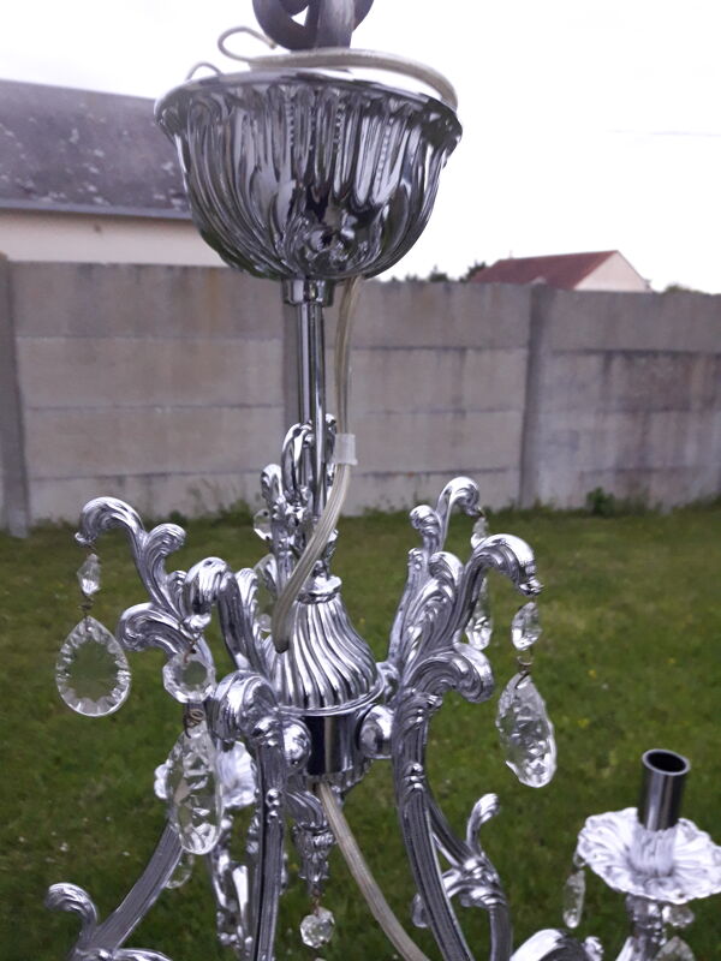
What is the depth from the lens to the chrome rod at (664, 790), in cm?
45.6
